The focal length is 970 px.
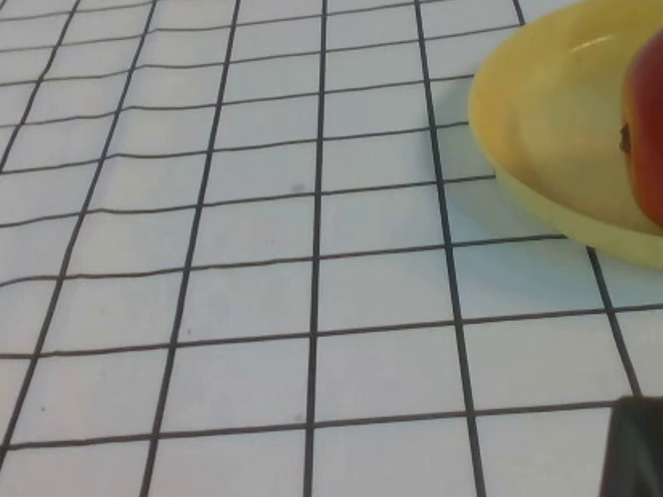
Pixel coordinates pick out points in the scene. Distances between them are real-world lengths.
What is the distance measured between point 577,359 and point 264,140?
0.597 feet

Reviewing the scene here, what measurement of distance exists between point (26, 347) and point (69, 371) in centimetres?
2.3

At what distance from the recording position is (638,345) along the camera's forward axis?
296 mm

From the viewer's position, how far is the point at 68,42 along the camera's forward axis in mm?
527

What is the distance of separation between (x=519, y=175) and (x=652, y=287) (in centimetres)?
7.1

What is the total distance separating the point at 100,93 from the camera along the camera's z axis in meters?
0.48

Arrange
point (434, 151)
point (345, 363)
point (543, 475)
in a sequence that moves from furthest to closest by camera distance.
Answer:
point (434, 151)
point (345, 363)
point (543, 475)

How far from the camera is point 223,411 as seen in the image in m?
0.30

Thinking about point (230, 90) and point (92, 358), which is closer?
point (92, 358)

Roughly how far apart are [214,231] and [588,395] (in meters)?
0.16

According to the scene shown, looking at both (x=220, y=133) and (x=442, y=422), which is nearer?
(x=442, y=422)

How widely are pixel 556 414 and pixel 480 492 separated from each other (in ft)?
0.12

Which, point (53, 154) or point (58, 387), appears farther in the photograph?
point (53, 154)

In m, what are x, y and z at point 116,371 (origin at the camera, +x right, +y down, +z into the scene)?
(-0.071, 0.041, 0.320)

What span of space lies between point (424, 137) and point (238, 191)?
80mm

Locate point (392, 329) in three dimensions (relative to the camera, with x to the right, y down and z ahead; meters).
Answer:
(0.020, 0.027, 0.317)

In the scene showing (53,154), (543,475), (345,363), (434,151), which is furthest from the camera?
(53,154)

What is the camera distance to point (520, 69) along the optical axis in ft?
1.36

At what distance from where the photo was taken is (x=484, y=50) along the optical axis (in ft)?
1.49

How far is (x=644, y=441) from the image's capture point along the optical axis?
0.324ft

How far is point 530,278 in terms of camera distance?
0.33 m

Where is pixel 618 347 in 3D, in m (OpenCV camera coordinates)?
(0.087, 0.030, 0.297)

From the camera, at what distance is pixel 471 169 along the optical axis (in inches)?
15.00
